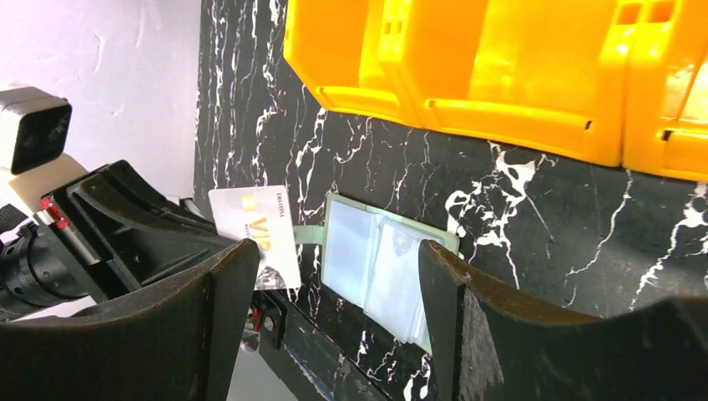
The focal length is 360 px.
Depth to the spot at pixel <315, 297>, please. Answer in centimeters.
42.9
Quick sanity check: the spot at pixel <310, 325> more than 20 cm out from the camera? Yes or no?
yes
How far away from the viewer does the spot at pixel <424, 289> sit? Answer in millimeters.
137
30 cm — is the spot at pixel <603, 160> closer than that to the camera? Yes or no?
yes
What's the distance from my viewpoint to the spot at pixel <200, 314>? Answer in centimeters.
9.3
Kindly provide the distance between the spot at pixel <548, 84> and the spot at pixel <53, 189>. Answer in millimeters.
316
